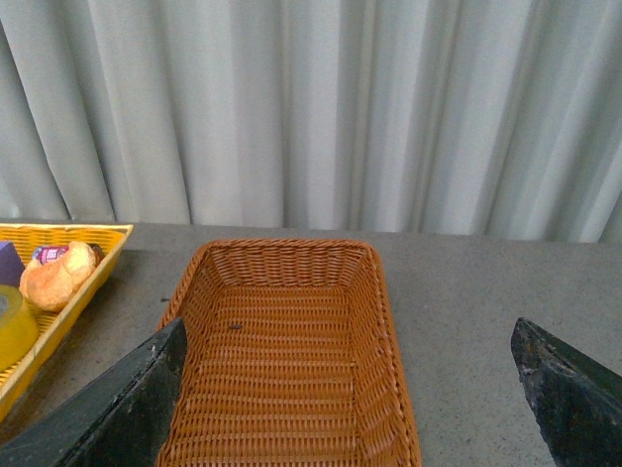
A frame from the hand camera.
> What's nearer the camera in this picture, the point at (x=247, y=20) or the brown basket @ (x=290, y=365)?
The brown basket @ (x=290, y=365) is the nearer one.
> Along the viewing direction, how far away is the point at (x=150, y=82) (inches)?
About 23.3 inches from the camera.
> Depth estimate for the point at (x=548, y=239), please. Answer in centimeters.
It's 72.4 centimeters away.
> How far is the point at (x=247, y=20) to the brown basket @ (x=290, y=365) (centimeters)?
I'd say 46.0 centimeters.
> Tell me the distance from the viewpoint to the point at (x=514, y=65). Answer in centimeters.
Roughly 56.6 centimeters.
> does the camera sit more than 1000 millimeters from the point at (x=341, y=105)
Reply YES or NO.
NO.
